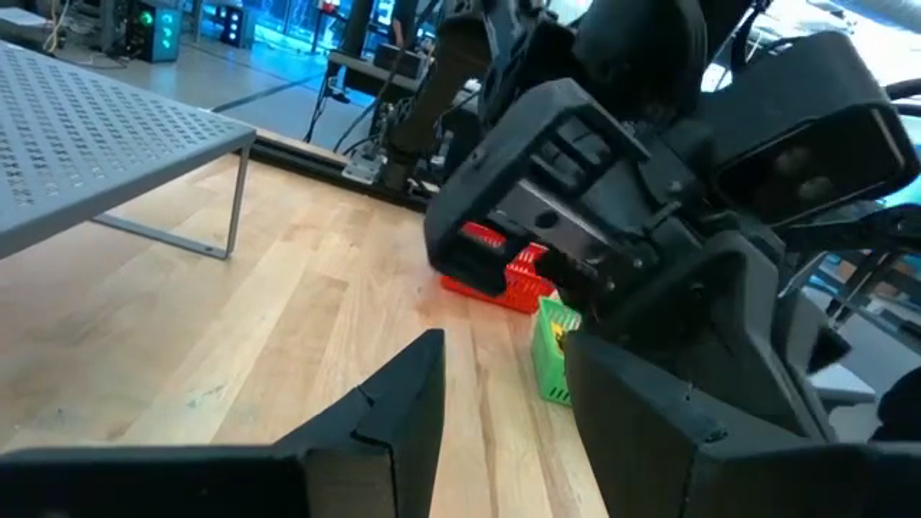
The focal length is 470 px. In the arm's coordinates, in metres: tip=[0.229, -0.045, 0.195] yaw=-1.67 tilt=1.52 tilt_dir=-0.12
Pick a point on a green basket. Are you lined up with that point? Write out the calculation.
Green basket: pixel (554, 376)
Going straight down, the gripper lands: below the picture
Offset right in the picture ≈ 0.139 m
Offset up in the picture ≈ 0.268 m
Picture right, in the arm's axes = (cos(yaw), sin(yaw)) = (cos(-1.67), sin(-1.67)) = (-0.099, -0.995)
Picture up, in the arm's axes = (-sin(yaw), cos(yaw)) = (0.995, -0.099)
Move = offset right × picture right + offset up × picture up = 0.139 × (-0.099, -0.995) + 0.268 × (0.995, -0.099) = (0.253, -0.165) m
Goal = tip + move = (0.229, -0.045) + (0.253, -0.165) = (0.482, -0.210) m
Length of the move = √(0.253² + (-0.165)²) = 0.302 m
Lined up (within 0.02 m)? 0.302 ≥ 0.02, so no
